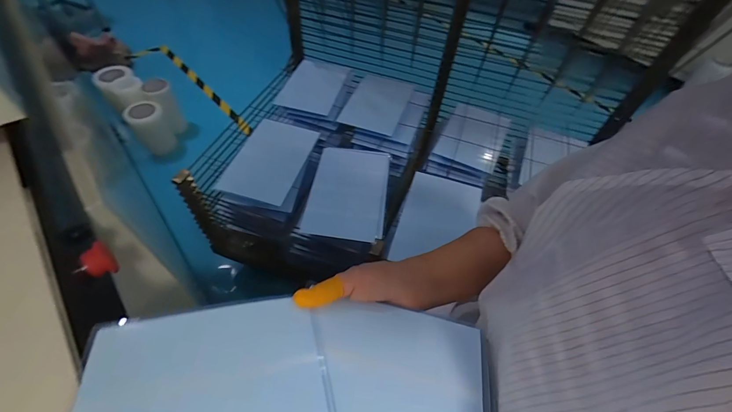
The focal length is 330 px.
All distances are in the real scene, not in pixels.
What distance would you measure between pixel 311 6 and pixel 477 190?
2.534ft

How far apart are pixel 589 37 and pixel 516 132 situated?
1.036 feet

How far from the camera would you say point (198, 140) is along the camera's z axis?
1677 millimetres

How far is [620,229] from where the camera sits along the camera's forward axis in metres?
0.21

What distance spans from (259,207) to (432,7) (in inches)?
28.00

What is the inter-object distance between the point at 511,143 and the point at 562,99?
0.18m

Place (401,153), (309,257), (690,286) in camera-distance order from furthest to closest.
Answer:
(401,153) > (309,257) > (690,286)

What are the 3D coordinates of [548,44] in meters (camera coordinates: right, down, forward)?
(0.477, -0.423, 0.869)

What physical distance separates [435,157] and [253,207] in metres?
0.51

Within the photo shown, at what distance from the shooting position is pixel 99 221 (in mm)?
498

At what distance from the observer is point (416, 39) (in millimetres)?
1004

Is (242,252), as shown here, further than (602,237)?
Yes

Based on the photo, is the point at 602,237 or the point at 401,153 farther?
the point at 401,153

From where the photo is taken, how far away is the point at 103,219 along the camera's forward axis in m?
0.51

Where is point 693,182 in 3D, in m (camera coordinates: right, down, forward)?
(0.170, -0.012, 0.172)

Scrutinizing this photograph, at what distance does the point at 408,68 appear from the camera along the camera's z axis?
3.608 feet

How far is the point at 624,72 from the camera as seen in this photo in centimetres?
91.5

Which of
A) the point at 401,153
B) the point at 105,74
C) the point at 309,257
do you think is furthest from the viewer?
the point at 105,74

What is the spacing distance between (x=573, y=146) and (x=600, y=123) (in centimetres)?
12.7

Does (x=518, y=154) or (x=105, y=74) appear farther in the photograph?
(x=105, y=74)

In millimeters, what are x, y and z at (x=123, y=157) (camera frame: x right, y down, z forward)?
(-979, -194, 1341)

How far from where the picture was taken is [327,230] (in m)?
0.75

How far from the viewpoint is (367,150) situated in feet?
3.10
